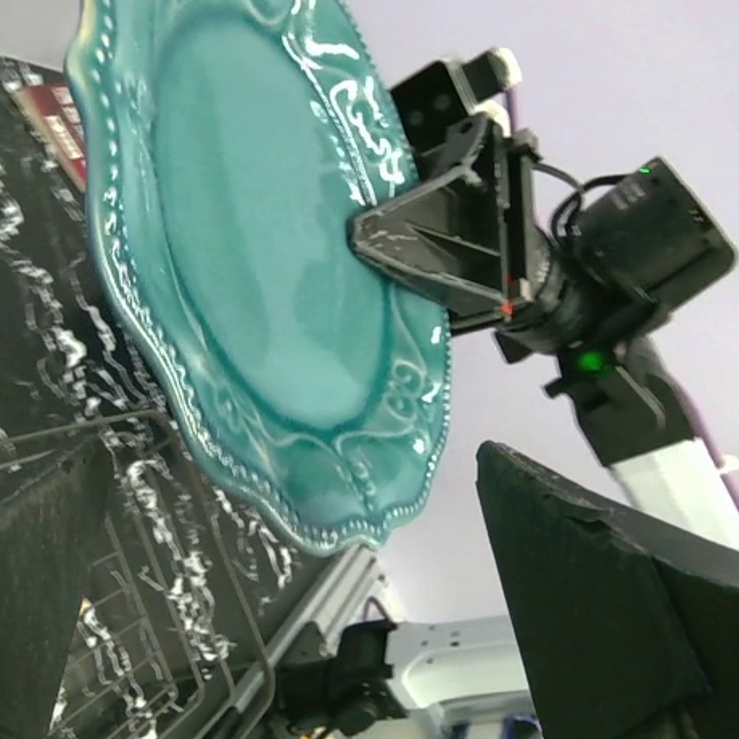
How far past the fingertips, in the pointing direction, is the teal plate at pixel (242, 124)? Report lengths in centimeters. Answer: 10.3 cm
What lateral correction lines the TCP up with the teal plate? Report lengths in centimeters. Answer: 1.8 cm left
